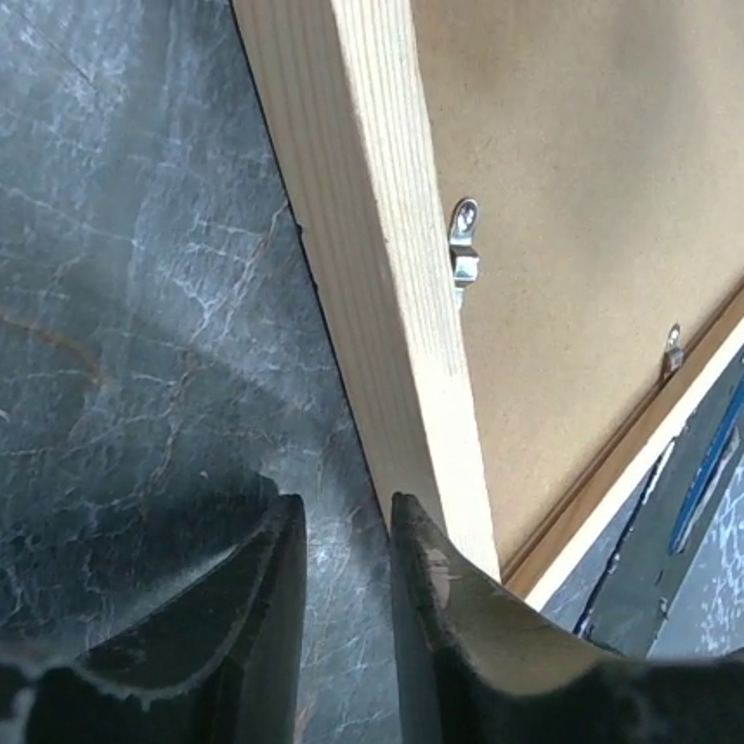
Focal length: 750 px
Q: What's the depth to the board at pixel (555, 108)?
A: 16.3cm
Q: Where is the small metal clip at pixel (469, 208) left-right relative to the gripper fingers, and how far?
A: right by 2.5cm
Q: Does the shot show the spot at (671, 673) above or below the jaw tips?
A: below
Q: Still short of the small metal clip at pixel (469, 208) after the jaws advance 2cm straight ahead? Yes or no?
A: yes
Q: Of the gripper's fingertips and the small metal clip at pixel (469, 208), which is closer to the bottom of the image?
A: the gripper's fingertips
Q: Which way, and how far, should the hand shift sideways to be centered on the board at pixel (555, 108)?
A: right by 4.6cm
